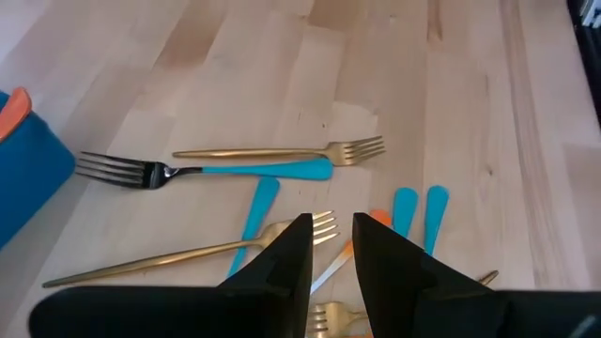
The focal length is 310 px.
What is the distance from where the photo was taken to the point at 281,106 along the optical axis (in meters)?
0.298

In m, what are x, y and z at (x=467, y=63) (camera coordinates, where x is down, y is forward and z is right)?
(-0.123, 0.342, 0.186)

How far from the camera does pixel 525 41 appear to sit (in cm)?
36.4

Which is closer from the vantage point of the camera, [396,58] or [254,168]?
[254,168]

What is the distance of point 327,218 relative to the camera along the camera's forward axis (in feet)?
0.830

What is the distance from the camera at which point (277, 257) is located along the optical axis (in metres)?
0.070

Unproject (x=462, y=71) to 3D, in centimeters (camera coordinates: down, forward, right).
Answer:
(-11.1, 33.6, 17.7)

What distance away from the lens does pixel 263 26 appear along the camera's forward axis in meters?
0.343

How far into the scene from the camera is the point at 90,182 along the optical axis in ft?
0.829

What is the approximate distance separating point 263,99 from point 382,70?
5.25 inches

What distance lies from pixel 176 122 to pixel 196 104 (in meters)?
0.027

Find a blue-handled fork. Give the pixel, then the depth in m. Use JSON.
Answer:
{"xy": [202, 171], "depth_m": 0.260}

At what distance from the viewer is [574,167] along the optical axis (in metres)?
0.292

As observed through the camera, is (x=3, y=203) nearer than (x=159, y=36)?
Yes

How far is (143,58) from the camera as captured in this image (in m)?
0.313

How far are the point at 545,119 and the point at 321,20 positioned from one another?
0.265 meters

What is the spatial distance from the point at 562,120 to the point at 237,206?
13.55 inches

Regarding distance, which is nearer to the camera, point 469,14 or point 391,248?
point 391,248

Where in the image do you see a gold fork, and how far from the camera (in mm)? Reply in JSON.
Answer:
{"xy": [283, 152], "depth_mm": 273}
